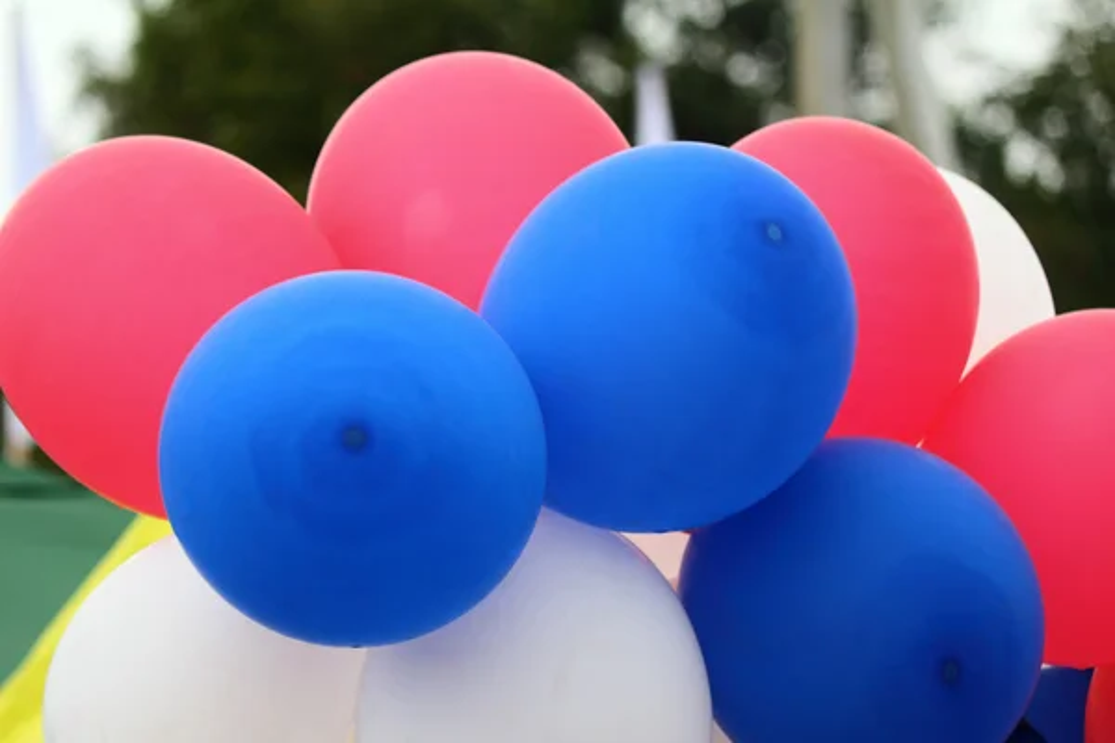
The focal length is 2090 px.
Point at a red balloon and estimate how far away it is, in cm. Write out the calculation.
Pixel: (889, 266)
Opposite edges: (844, 121), (933, 415)
Apparent span = √((933 - 844)² + (415 - 121)²) = 307 px
Actual span ≈ 21.8 cm
Distance = focal length × actual span / apparent span = 2090 × 21.8 / 307 = 148.4 cm
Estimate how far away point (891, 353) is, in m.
1.46
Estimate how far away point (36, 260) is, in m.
1.37
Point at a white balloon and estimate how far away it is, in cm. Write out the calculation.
Pixel: (1000, 270)
Opposite edges: (970, 181), (1015, 333)
Apparent span = √((1015 - 970)² + (333 - 181)²) = 159 px
Actual span ≈ 13.0 cm
Distance = focal length × actual span / apparent span = 2090 × 13.0 / 159 = 170.9 cm
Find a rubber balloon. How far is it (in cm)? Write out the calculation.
Pixel: (675, 333)
Opposite edges: (664, 530), (686, 143)
Apparent span = √((686 - 664)² + (530 - 143)²) = 388 px
Actual span ≈ 23.6 cm
Distance = focal length × actual span / apparent span = 2090 × 23.6 / 388 = 127.1 cm
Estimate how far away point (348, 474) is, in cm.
116.4
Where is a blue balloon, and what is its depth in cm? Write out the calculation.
Pixel: (354, 457)
Opposite edges: (164, 431), (543, 483)
Apparent span = √((543 - 164)² + (483 - 431)²) = 383 px
Actual span ≈ 21.7 cm
Distance = focal length × actual span / apparent span = 2090 × 21.7 / 383 = 118.4 cm
